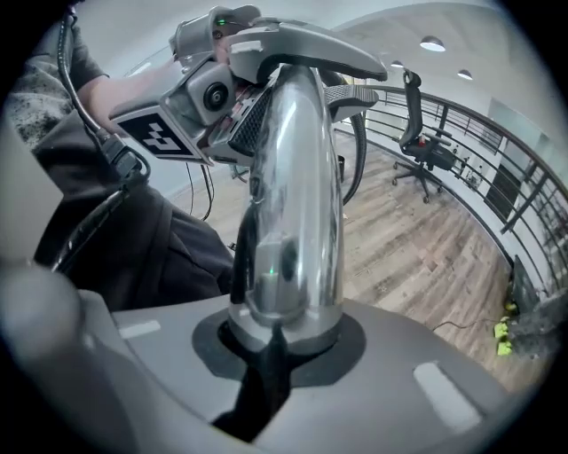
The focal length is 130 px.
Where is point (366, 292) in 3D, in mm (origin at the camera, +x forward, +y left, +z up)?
(701, -505, -421)

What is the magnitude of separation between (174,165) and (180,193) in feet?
1.696

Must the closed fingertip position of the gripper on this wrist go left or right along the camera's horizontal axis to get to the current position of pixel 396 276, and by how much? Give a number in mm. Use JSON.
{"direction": "right", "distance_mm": 738}

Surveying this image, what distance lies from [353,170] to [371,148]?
32.33 inches

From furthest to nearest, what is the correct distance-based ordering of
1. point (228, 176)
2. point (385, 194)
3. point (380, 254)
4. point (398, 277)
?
point (228, 176)
point (385, 194)
point (380, 254)
point (398, 277)

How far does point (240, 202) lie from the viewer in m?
1.501

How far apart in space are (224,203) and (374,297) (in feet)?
5.569

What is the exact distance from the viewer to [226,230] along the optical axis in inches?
50.29

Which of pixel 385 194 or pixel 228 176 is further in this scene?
pixel 228 176

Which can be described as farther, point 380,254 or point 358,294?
point 380,254

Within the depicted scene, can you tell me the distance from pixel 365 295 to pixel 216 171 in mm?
2726

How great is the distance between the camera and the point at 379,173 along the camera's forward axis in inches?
52.96

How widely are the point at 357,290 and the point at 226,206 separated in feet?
4.968

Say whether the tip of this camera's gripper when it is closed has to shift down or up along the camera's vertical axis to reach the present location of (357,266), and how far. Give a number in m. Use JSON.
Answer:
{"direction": "down", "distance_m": 0.233}

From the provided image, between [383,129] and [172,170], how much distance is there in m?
3.705

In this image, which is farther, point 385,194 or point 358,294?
point 385,194

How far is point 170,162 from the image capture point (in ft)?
5.861

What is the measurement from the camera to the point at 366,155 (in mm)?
1625

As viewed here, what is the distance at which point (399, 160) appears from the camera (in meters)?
1.433

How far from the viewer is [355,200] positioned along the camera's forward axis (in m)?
1.164

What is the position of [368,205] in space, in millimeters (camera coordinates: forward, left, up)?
(1102, -761, 166)

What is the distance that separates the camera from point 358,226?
99.6 centimetres

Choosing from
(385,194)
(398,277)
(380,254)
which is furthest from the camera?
(385,194)

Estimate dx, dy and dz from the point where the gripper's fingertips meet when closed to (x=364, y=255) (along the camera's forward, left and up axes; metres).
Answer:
(0.740, -0.560, -0.171)

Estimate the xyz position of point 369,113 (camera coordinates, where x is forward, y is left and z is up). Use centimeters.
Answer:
(179.3, -153.8, 198.9)

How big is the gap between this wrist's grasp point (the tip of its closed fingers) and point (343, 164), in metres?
1.427

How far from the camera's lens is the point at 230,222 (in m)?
1.341
